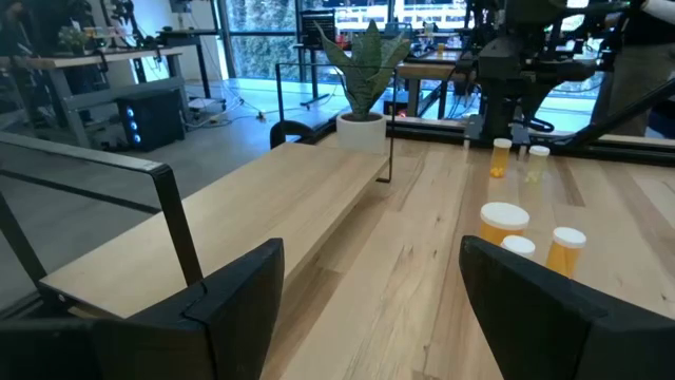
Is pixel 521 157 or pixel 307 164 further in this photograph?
pixel 521 157

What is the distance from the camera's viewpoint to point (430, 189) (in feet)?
1.779

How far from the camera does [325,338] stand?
0.955 feet

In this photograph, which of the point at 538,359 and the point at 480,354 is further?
the point at 480,354

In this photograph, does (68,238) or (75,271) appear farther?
(68,238)

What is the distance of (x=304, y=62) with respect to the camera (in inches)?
174.50

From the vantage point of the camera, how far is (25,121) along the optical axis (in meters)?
3.066

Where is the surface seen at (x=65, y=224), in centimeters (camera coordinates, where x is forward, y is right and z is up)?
(200.3, -163.1, -18.4)

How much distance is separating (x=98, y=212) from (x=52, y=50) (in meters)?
1.538

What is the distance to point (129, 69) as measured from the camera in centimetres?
335.5

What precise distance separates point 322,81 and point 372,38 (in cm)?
441.8

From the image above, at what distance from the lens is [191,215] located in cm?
38.7

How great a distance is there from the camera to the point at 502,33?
49.5cm

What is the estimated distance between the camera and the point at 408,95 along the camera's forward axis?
2262 mm

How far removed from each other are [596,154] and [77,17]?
3635 millimetres

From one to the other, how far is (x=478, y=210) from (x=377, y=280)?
208 mm

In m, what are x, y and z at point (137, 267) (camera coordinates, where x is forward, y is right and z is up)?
(0.307, -0.184, -0.067)
